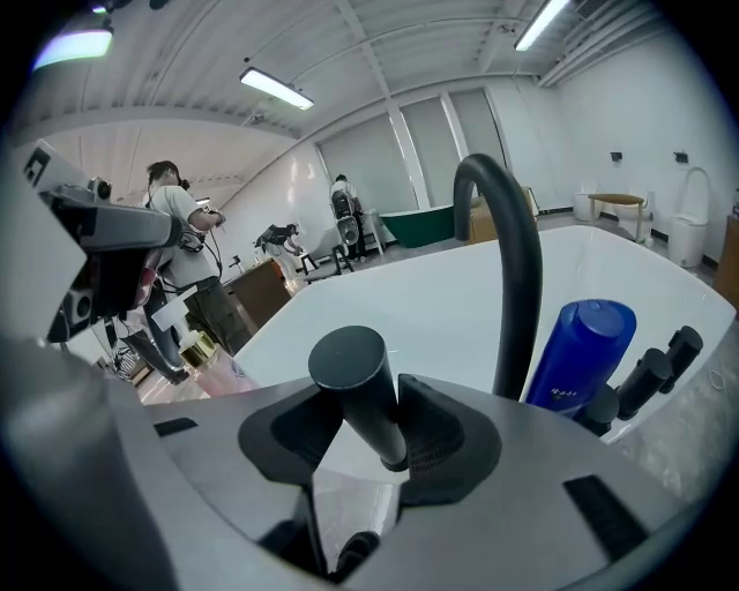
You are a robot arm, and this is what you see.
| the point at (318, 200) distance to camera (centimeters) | 360 |
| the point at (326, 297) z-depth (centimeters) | 81 |
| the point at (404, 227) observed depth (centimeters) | 273 |
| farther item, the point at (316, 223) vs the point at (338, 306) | point at (316, 223) |
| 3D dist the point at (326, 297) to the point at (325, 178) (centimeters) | 361 |
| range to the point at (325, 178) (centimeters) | 333 |
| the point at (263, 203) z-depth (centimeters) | 393 |
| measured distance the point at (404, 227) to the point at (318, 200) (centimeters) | 219 |
